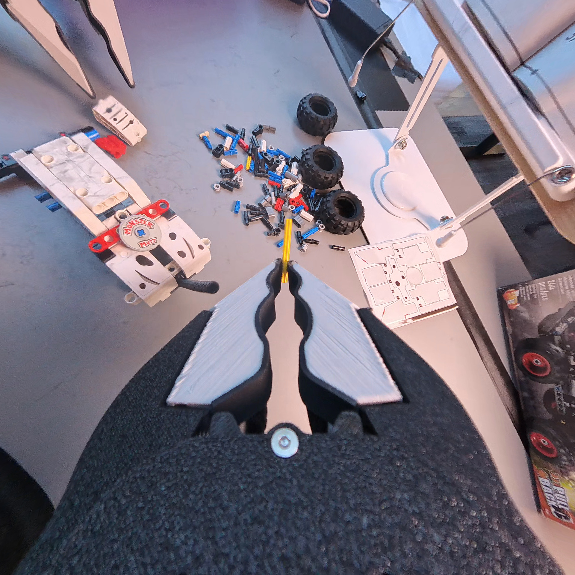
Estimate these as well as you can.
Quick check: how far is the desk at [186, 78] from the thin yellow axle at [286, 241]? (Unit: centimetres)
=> It comes to 31.0 cm.
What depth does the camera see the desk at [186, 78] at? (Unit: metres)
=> Approximately 0.305 m.
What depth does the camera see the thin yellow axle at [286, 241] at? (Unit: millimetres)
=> Close to 150 mm.
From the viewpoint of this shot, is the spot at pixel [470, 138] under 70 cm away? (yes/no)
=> No
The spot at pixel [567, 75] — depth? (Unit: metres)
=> I'd say 0.152 m.
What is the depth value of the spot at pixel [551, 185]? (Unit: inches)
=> About 6.5 in.
